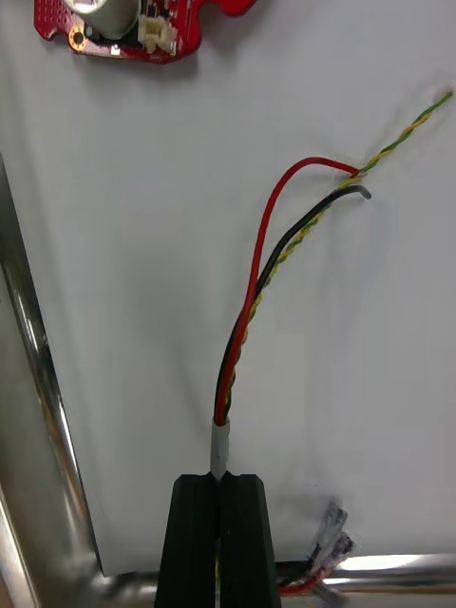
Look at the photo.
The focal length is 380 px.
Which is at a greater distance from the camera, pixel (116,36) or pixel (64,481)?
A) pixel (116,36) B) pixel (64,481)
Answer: B
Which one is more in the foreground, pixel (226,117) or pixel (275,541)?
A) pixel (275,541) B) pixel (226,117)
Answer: B
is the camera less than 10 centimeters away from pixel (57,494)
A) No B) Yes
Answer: A
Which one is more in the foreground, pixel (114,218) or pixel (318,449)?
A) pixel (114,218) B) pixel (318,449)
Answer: A
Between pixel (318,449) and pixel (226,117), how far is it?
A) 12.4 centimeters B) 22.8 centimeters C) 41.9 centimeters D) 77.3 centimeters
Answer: A
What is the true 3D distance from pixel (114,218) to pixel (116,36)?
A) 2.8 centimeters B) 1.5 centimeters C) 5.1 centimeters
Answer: C
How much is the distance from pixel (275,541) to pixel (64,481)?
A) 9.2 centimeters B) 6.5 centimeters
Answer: A
